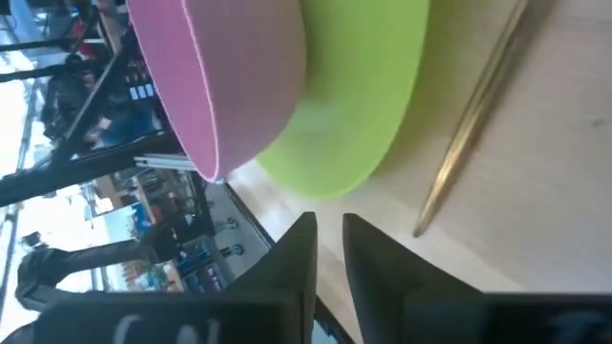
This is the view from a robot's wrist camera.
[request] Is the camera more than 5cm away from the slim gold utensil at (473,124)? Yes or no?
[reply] Yes.
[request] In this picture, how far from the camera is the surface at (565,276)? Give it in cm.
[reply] 11.0cm.
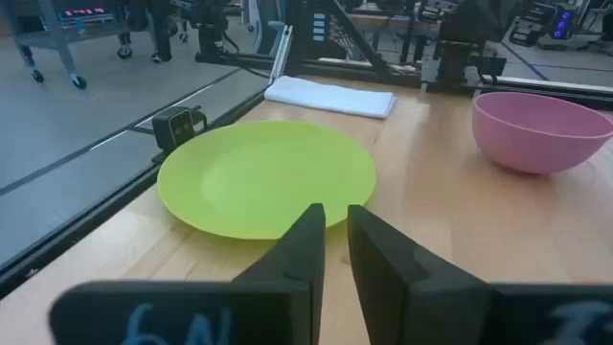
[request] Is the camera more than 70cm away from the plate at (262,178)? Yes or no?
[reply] No.
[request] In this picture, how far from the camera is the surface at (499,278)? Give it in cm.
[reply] 26.1cm.
